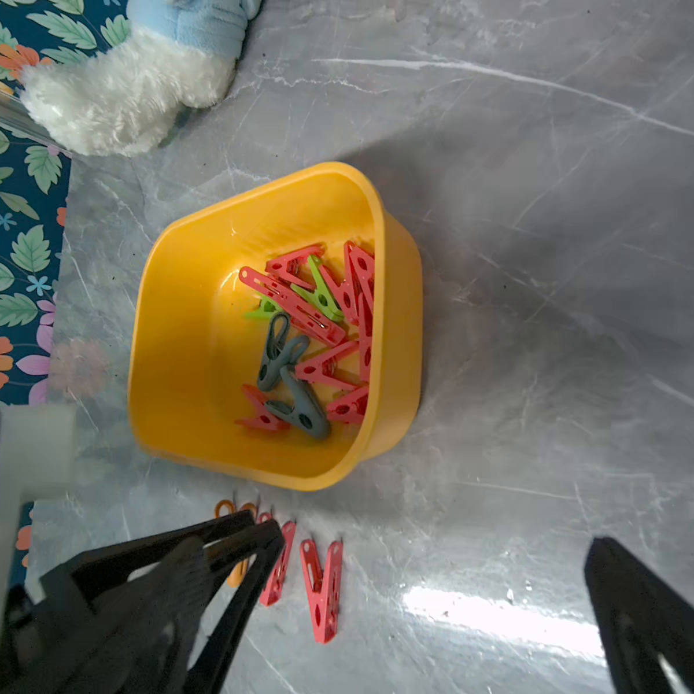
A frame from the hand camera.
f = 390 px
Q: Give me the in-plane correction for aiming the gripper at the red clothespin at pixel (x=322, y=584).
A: Left 45 millimetres; down 165 millimetres.
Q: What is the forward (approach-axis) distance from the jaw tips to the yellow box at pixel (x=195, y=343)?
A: Approximately 234 millimetres.
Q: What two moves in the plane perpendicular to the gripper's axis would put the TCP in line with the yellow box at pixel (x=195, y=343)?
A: Left 168 millimetres; down 65 millimetres.
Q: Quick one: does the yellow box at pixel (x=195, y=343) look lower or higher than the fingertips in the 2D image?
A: Higher.
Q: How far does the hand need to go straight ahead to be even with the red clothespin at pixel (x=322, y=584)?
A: Approximately 101 millimetres.
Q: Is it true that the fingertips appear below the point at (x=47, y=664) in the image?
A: No.
